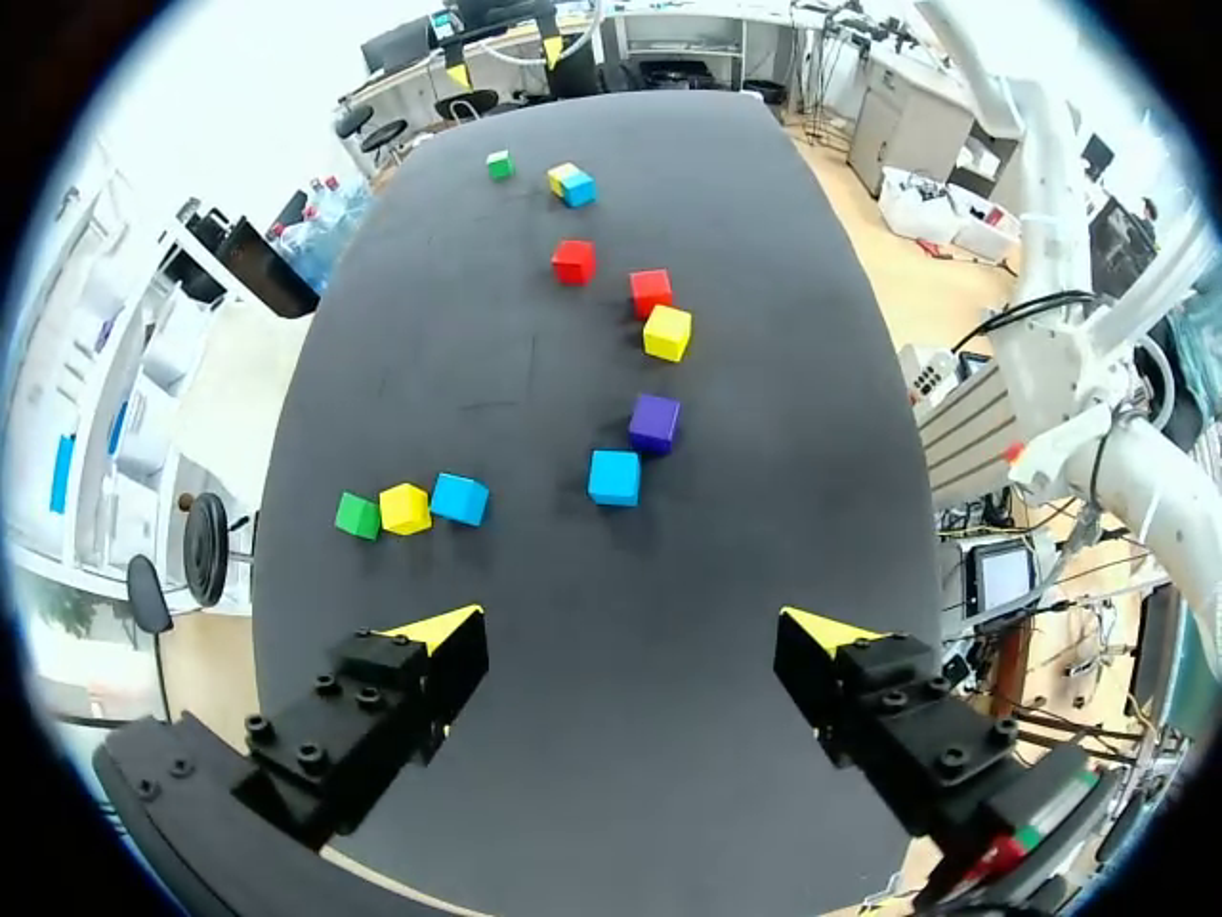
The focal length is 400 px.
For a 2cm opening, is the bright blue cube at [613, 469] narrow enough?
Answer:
no
